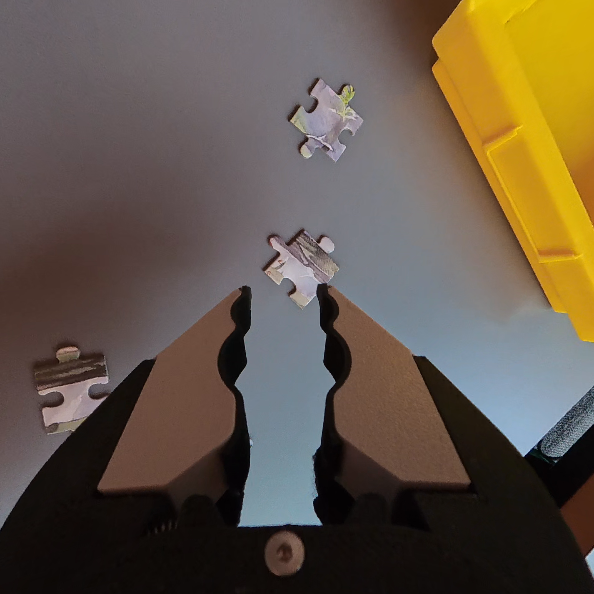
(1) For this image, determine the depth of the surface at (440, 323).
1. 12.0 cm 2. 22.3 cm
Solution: 2. 22.3 cm
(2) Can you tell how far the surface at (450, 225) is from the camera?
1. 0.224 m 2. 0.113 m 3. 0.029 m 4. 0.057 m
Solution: 1. 0.224 m
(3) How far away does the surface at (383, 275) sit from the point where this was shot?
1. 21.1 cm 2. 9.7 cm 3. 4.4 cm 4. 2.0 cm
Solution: 1. 21.1 cm
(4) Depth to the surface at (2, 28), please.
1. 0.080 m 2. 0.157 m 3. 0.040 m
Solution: 2. 0.157 m
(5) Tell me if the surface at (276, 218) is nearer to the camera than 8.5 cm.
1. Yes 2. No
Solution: 2. No
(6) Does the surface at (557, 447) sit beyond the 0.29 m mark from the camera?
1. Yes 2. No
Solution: 1. Yes
